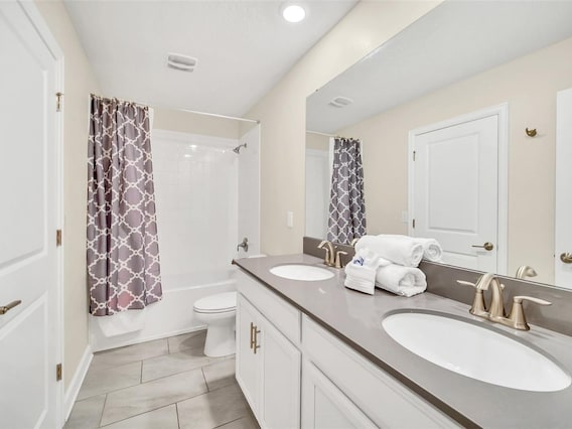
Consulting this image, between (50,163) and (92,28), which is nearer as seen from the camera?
(50,163)

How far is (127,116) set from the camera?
2251 millimetres

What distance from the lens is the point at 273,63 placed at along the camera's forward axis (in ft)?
6.75

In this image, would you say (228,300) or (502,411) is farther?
(228,300)

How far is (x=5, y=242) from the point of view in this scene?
0.95 metres

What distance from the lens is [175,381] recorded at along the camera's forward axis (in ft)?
6.11

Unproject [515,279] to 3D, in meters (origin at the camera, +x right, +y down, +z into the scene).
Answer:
(0.74, 0.21, 0.82)

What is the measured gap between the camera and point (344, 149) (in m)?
1.60

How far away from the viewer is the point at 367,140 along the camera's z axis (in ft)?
4.70

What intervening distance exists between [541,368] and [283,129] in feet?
6.83

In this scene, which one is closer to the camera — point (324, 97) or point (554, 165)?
point (554, 165)

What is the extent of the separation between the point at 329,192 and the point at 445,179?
2.60ft

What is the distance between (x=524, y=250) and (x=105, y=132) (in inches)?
107

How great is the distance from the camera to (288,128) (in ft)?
7.11

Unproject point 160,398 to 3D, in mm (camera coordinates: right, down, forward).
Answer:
(-808, 1187, 1687)

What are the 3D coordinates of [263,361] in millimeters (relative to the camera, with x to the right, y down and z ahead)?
(-111, 729, 1290)

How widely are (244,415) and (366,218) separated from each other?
1.37m

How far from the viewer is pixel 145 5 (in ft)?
4.89

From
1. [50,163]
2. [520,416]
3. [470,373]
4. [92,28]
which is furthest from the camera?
[92,28]

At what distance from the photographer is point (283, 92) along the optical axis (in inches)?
88.8

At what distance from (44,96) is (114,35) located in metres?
0.80

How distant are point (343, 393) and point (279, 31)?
77.2 inches

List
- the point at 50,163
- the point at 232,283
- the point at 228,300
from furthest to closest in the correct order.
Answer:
the point at 232,283
the point at 228,300
the point at 50,163
